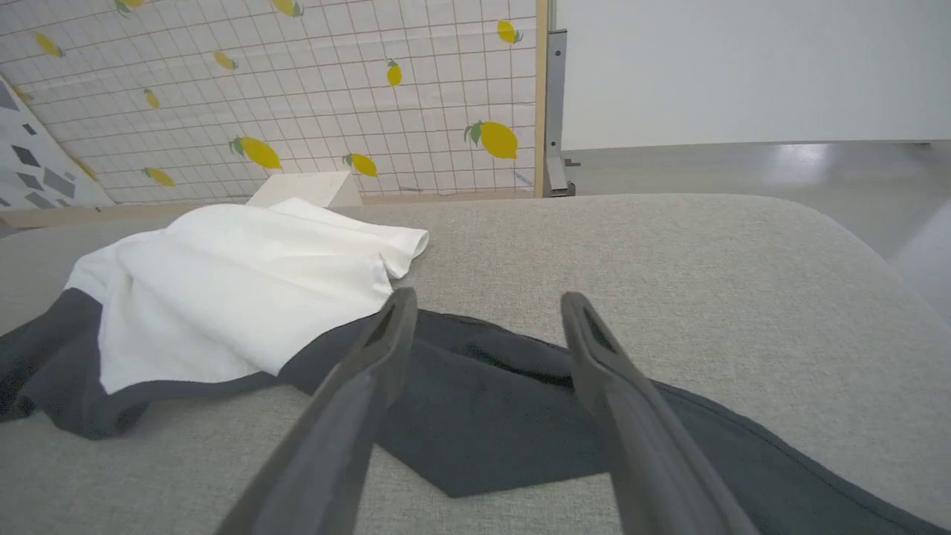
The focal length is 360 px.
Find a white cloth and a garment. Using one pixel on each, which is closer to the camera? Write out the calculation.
White cloth: at (223, 288), depth ~ 25.3 cm
Garment: at (487, 428), depth ~ 20.3 cm
Comparison: 20.3 < 25.3
Closer: garment
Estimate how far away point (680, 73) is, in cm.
81.7
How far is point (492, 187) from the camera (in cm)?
88.6
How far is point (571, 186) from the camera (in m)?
0.911
